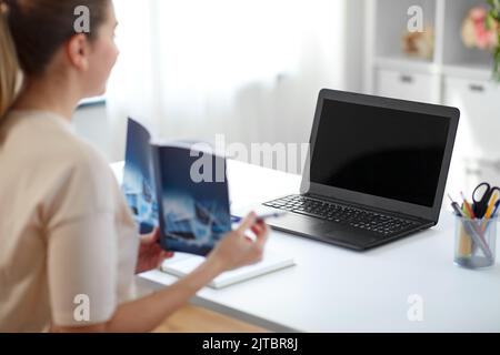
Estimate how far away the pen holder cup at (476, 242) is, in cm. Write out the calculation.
Edge pixels: (476, 219), (476, 268)
Physical span across the line of sight ≈ 9.9 cm
Apparent span = 268 - 219 = 49 px
Focal length ≈ 1290 px
Distance = focal length × physical span / apparent span = 1290 × 9.9 / 49 = 260.6 cm
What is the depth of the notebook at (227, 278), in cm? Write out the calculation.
Edge pixels: (160, 267), (295, 265)
Physical span across the line of sight ≈ 27.2 cm
Apparent span = √((295 - 160)² + (267 - 265)²) = 135 px
Distance = focal length × physical span / apparent span = 1290 × 27.2 / 135 = 259.9 cm
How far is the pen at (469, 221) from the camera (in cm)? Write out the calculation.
Edge pixels: (492, 190), (492, 262)
Physical span across the line of sight ≈ 14.6 cm
Apparent span = 262 - 190 = 72 px
Distance = focal length × physical span / apparent span = 1290 × 14.6 / 72 = 261.6 cm
